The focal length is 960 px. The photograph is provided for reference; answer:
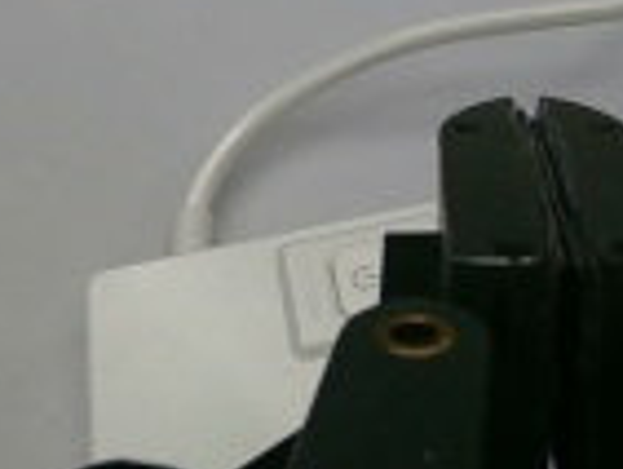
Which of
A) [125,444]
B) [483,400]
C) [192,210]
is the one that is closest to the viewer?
[483,400]

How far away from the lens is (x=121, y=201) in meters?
0.26

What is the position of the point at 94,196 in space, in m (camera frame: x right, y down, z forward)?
(-0.056, -0.011, 0.264)

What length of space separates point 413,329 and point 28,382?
0.594 feet

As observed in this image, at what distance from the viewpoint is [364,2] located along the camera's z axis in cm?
29.3

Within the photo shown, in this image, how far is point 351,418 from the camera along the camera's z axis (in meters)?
0.06

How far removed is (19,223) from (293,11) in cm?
10.0

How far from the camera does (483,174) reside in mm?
88

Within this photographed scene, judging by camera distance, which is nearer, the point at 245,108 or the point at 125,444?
the point at 125,444

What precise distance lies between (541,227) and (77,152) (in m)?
0.21

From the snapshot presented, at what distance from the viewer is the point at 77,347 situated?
0.24m

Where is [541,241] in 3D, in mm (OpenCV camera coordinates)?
(19, 1, 77)

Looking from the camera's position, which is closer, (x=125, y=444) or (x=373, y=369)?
(x=373, y=369)

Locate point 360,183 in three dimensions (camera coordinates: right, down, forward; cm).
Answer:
(1.4, -1.4, 25.7)

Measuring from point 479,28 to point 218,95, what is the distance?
79mm

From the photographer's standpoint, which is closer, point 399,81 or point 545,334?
point 545,334

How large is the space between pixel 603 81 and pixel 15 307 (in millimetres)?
167

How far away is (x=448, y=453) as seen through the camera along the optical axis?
60 mm

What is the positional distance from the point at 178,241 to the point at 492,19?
0.10 meters

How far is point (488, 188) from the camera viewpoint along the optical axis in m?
0.09

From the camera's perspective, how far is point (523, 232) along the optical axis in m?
0.08

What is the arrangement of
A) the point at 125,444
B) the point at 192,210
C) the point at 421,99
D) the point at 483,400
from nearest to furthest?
the point at 483,400 → the point at 125,444 → the point at 192,210 → the point at 421,99

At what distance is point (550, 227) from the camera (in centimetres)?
8.1
